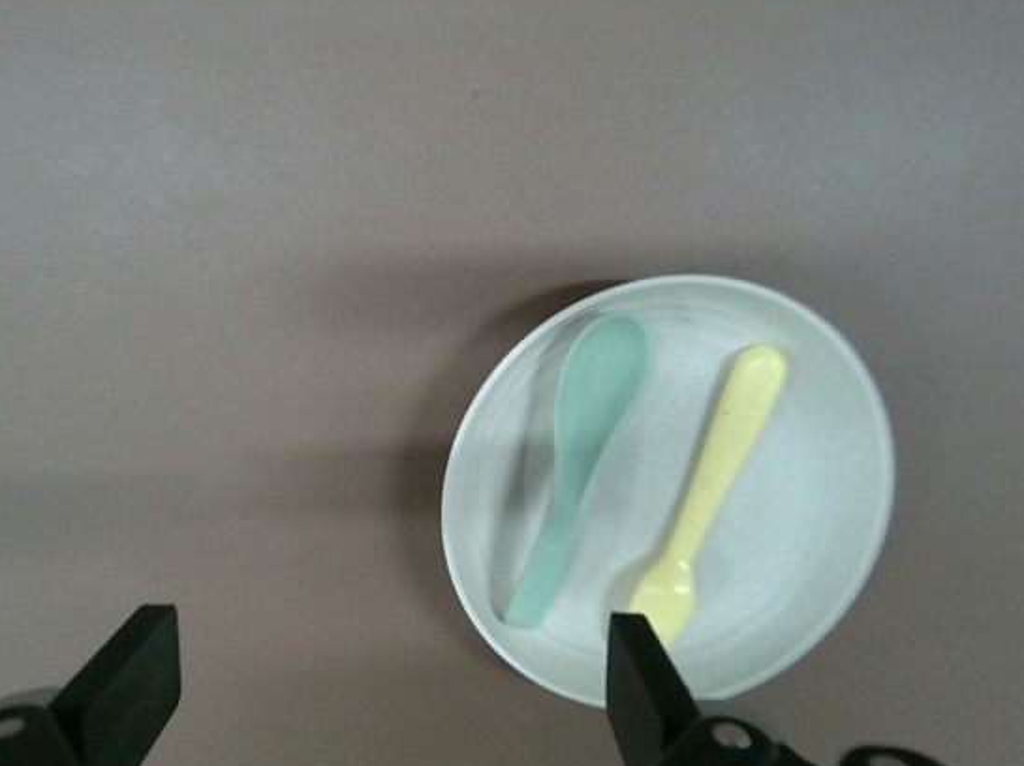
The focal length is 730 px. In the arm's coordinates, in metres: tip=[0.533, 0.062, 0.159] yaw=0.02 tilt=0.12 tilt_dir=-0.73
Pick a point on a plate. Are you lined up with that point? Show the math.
Plate: pixel (810, 485)
Going straight down, the gripper lands at: (384, 457)
Offset right in the image ≈ 0.198 m
Offset up in the image ≈ -0.021 m
Image right, in the arm's axes = (cos(yaw), sin(yaw)) = (cos(0.02), sin(0.02)) = (1.000, 0.020)
Image up, in the arm's axes = (-sin(yaw), cos(yaw)) = (-0.020, 1.000)
Move = offset right * image right + offset up * image up = 0.198 * (1.000, 0.020) + (-0.021) * (-0.020, 1.000) = (0.198, -0.017) m
Goal = tip + move = (0.533, 0.062) + (0.198, -0.017) = (0.731, 0.045) m
Distance to move = sqrt(0.198^2 + (-0.017)^2) = 0.199 m
Lined up (within 0.02 m)? 0.199 >= 0.02, so no
